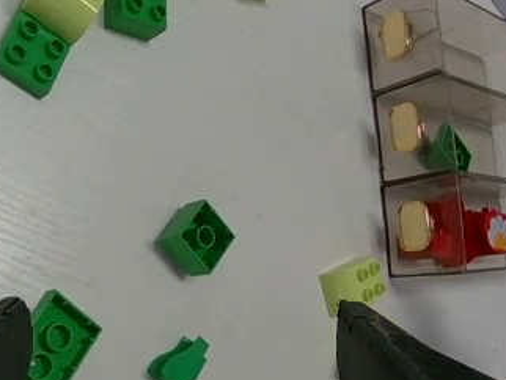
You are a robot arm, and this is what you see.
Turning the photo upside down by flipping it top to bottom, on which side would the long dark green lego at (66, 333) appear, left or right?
left

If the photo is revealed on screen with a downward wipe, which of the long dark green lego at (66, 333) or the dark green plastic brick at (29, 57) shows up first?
the dark green plastic brick

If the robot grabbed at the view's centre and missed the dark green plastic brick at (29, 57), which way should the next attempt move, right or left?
left

